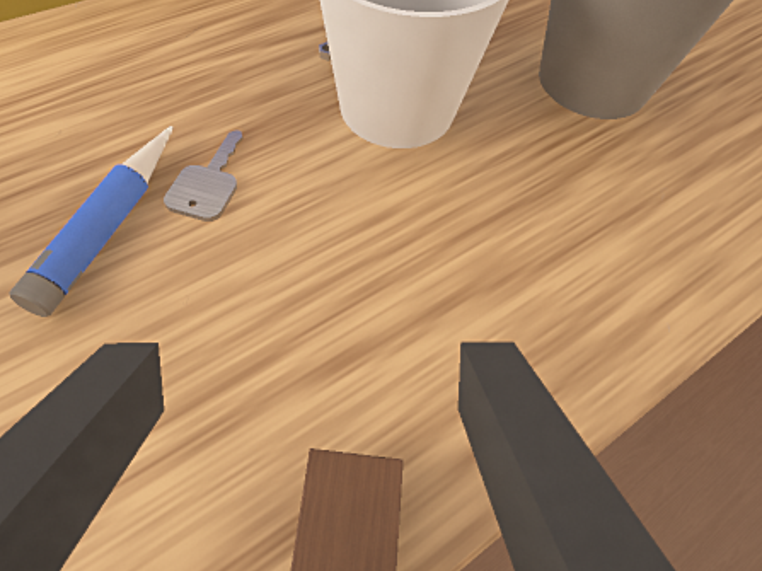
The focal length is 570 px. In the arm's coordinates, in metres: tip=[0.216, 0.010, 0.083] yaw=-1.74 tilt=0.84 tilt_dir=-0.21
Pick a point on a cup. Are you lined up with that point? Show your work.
Cup: at (408, 51)
Spot straight below the gripper: (317, 449)
Gap right in the picture ≈ 0.032 m
Gap up in the picture ≈ 0.144 m
Picture right, in the arm's axes = (cos(yaw), sin(yaw)) = (cos(-1.74), sin(-1.74)) = (-0.168, -0.986)
Picture up, in the arm's axes = (-sin(yaw), cos(yaw)) = (0.986, -0.168)
Move = gap right * picture right + gap up * picture up = 0.032 * (-0.168, -0.986) + 0.144 * (0.986, -0.168) = (0.137, -0.056) m
Goal = tip + move = (0.216, 0.010) + (0.137, -0.056) = (0.353, -0.046) m
Distance to move = sqrt(0.137^2 + (-0.056)^2) = 0.148 m
Lined up (within 0.02 m)? 0.148 >= 0.02, so no
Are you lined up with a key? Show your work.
Key: at (205, 184)
Spot straight below the gripper: (317, 449)
Gap right in the picture ≈ -0.057 m
Gap up in the picture ≈ 0.125 m
Picture right, in the arm's axes = (cos(yaw), sin(yaw)) = (cos(-1.74), sin(-1.74)) = (-0.168, -0.986)
Picture up, in the arm's axes = (-sin(yaw), cos(yaw)) = (0.986, -0.168)
Move = gap right * picture right + gap up * picture up = -0.057 * (-0.168, -0.986) + 0.125 * (0.986, -0.168) = (0.133, 0.035) m
Goal = tip + move = (0.216, 0.010) + (0.133, 0.035) = (0.349, 0.045) m
Distance to move = sqrt(0.133^2 + 0.035^2) = 0.138 m
Lined up (within 0.02 m)? 0.138 >= 0.02, so no
